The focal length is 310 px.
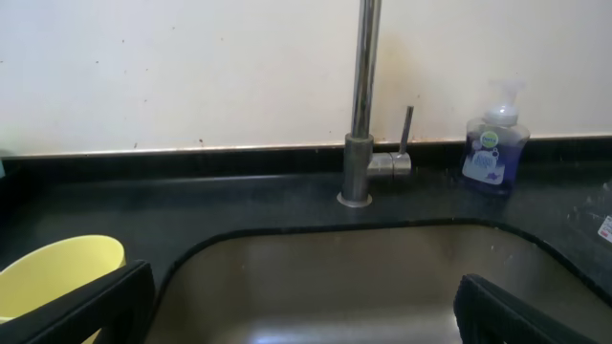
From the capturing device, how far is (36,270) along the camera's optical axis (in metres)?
0.22

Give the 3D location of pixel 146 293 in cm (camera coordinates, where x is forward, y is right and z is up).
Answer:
(9.3, -4.7, -3.5)

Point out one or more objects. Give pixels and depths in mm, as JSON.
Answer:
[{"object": "soap bottle", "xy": [495, 148], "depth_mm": 445}, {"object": "faucet", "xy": [363, 96], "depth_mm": 372}]

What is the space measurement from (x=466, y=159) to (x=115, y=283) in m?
0.50

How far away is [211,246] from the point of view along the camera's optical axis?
1.185 feet

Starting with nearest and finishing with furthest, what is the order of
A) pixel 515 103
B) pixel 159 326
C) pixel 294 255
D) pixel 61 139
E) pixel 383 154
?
pixel 159 326
pixel 294 255
pixel 383 154
pixel 61 139
pixel 515 103

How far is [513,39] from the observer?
465 millimetres

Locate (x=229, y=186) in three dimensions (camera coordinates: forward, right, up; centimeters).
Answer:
(47.1, -11.2, -1.8)

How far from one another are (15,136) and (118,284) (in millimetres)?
531

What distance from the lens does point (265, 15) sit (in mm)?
414

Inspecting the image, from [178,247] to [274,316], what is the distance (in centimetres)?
13.7

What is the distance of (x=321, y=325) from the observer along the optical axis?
358mm

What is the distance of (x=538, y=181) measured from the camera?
485 millimetres

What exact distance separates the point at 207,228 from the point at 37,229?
0.687 feet

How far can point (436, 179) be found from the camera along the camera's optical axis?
493 millimetres

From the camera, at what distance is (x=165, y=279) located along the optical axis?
0.31m

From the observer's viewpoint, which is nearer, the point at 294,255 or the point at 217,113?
the point at 294,255
